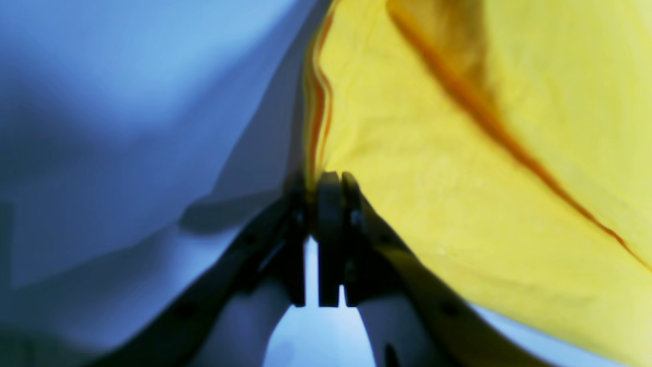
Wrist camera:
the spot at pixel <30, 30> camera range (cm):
10.2
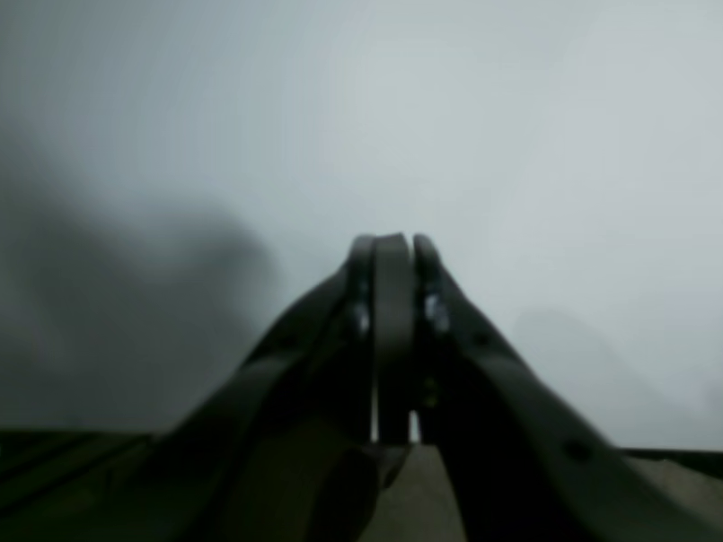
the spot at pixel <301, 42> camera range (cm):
22.6
